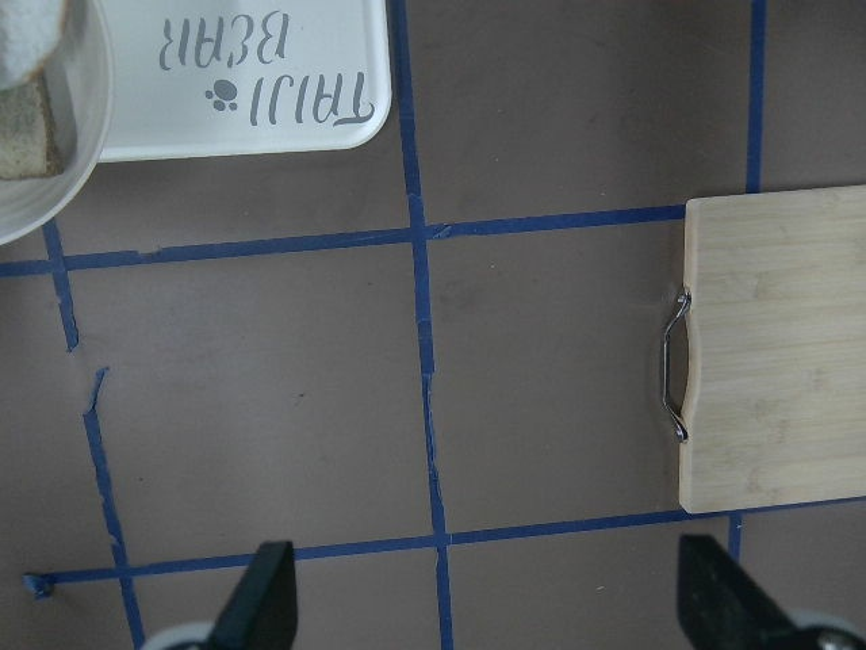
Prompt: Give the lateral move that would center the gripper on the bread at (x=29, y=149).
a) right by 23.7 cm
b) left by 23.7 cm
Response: b

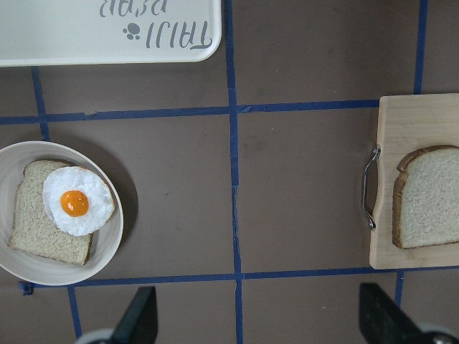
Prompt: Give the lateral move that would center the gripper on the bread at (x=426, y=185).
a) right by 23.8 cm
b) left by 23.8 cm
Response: a

